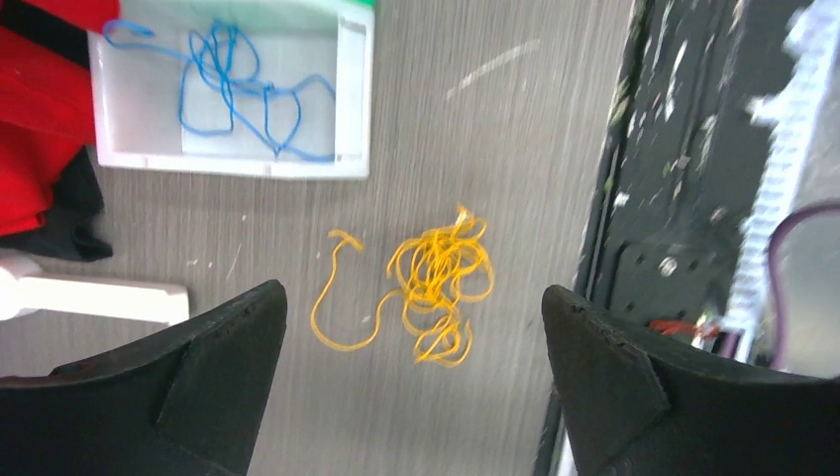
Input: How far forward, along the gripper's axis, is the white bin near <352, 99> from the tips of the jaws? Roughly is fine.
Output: Around 19 cm.
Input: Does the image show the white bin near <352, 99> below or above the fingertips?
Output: Above.
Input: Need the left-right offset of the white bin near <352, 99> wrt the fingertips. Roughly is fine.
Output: Left by 5 cm.
